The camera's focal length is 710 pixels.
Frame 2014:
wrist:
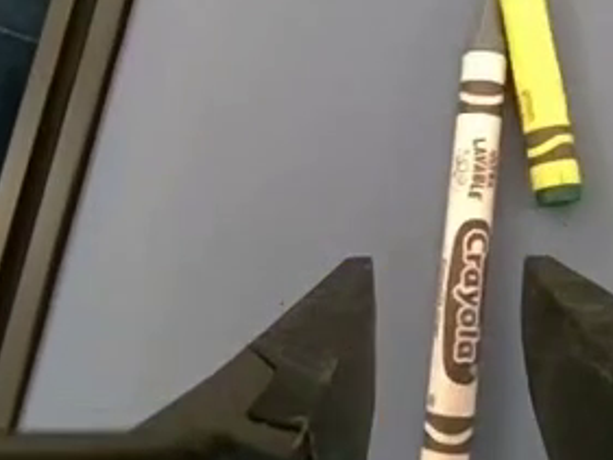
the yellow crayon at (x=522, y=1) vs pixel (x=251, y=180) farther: pixel (x=251, y=180)
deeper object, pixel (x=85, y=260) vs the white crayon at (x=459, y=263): pixel (x=85, y=260)
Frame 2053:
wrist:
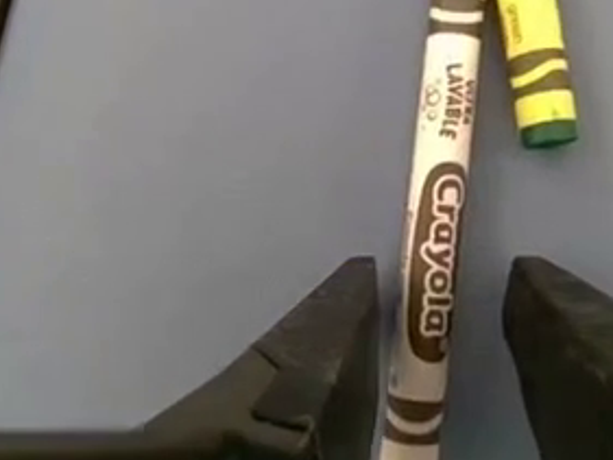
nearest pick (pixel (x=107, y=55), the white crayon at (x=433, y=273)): the white crayon at (x=433, y=273)
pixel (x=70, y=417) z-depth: 0.123 m
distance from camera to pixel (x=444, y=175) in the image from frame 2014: 0.136 m
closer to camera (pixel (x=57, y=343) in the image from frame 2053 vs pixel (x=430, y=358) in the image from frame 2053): pixel (x=430, y=358) in the image from frame 2053
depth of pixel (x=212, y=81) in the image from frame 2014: 0.156 m
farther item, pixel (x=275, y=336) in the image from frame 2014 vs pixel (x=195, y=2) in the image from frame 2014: pixel (x=195, y=2) in the image from frame 2014
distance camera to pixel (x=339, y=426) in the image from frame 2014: 0.071 m
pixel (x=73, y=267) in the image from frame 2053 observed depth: 0.123 m
